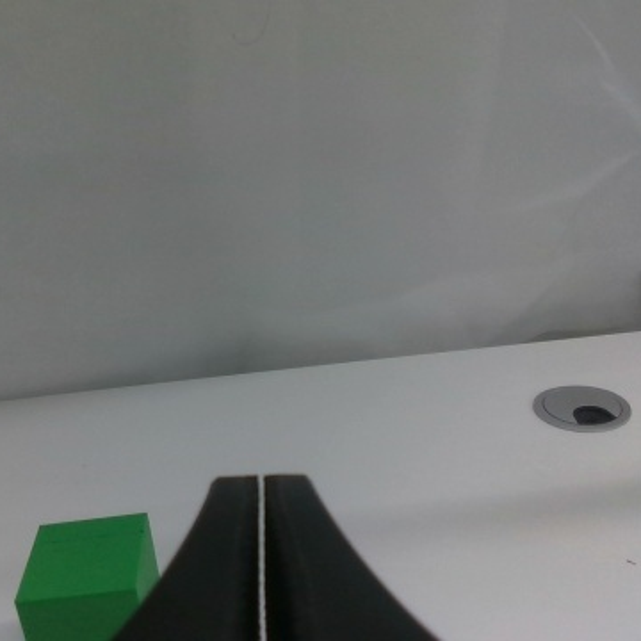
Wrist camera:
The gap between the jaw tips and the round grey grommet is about 0.44 m.
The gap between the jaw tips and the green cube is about 0.22 m.
